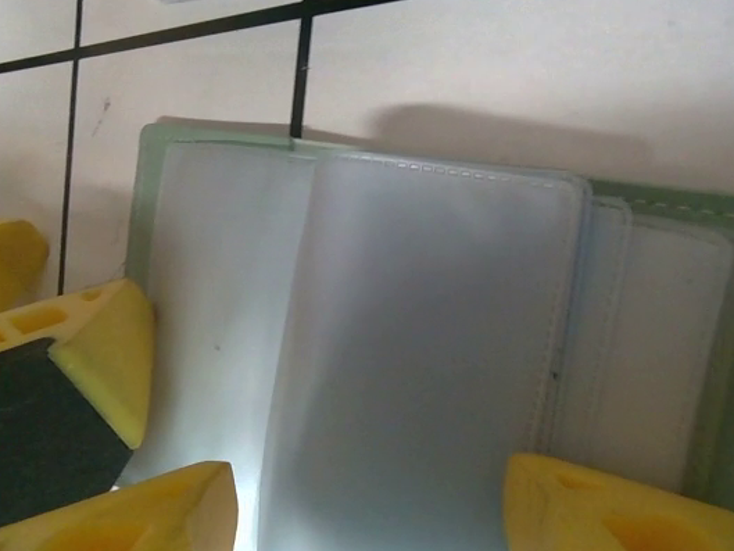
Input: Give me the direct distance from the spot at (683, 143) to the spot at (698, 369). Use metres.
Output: 0.035
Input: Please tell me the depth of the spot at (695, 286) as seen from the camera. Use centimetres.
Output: 8.5
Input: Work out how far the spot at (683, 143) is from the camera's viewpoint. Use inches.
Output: 3.4
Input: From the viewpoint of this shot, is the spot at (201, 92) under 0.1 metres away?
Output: no
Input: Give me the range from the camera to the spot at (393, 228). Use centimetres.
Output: 11.2
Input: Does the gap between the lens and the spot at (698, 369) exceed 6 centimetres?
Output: yes
